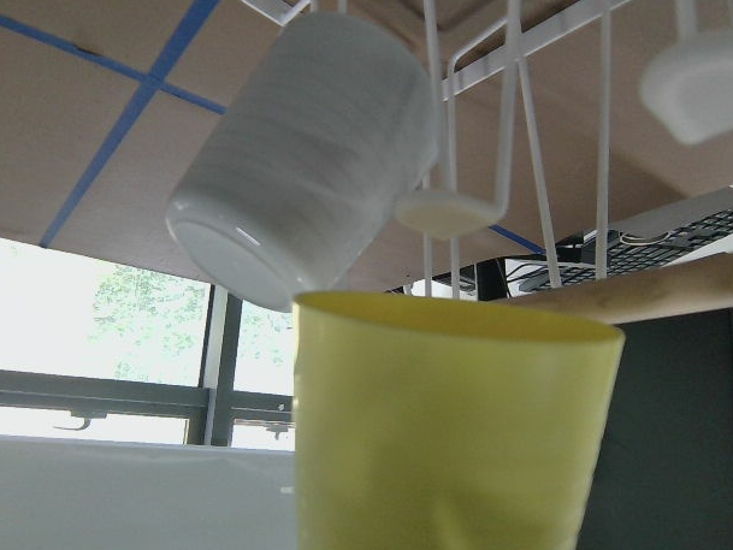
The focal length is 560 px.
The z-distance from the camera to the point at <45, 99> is 14.4 inches.
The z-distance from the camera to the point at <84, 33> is 12.0 inches.
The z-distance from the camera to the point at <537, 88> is 13.2 inches.
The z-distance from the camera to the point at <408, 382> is 3.9 inches.
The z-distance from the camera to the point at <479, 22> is 11.2 inches.
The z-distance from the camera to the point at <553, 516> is 4.1 inches.
